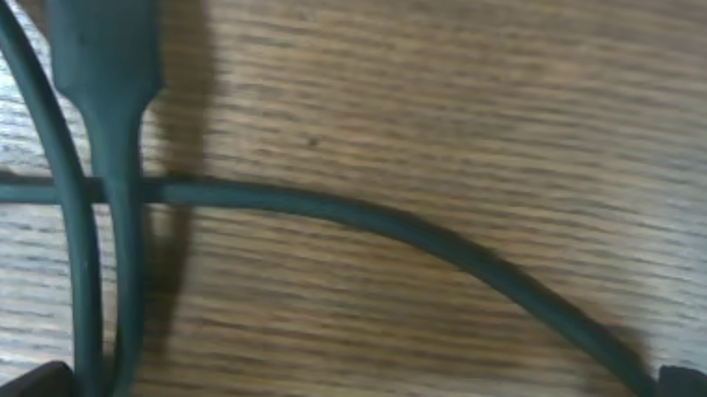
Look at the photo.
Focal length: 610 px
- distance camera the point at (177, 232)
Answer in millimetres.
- 99mm
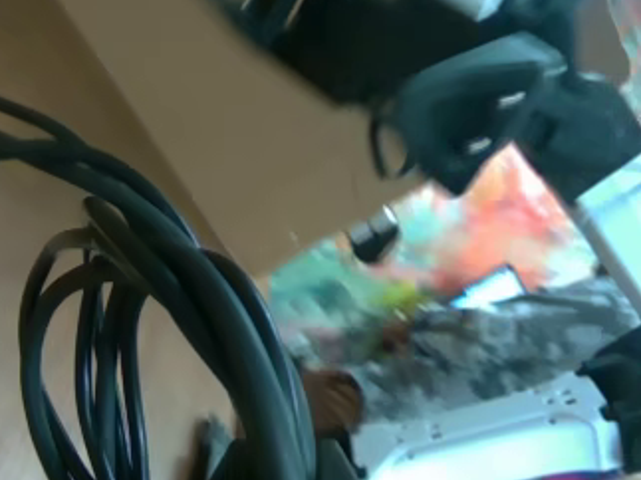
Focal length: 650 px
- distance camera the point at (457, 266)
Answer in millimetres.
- 2687mm
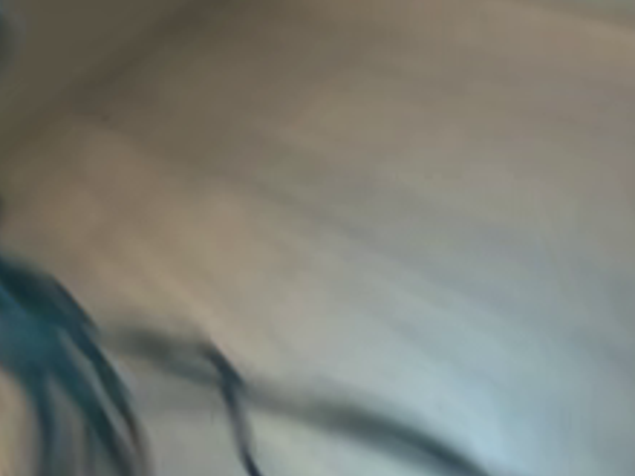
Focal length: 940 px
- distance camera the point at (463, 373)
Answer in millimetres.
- 495mm
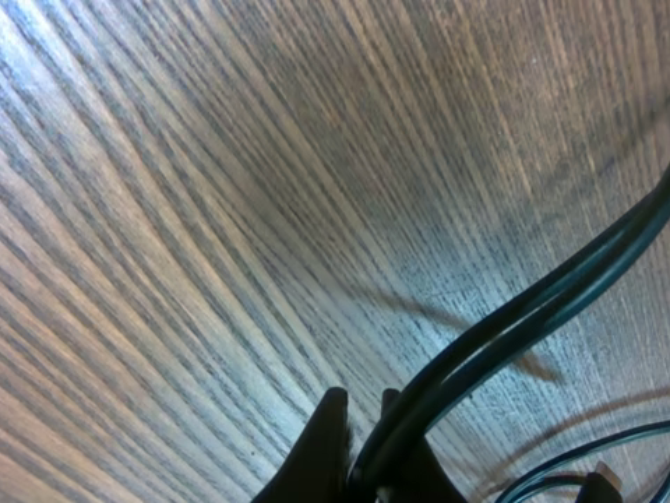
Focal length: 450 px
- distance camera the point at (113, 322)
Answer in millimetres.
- 113mm
